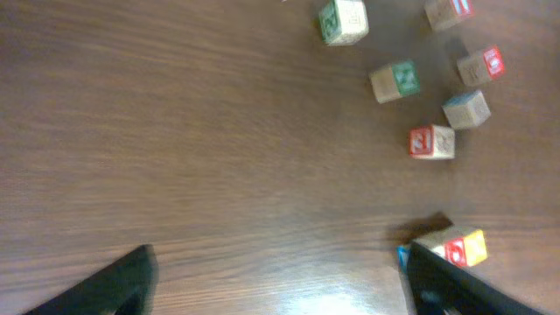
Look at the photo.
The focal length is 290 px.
Find the distance between pixel <267, 289> and pixel <152, 84>. Give it in centimetres. Just the number.

19.2

Work out whether pixel <370, 184> or pixel <521, 195> is the more distant one.

pixel <521, 195>

Is pixel <203, 174> less than 56 centimetres away from where the picture was taken?

Yes.

Pixel <338, 71> and pixel <267, 289>: which is further from the camera?

pixel <338, 71>

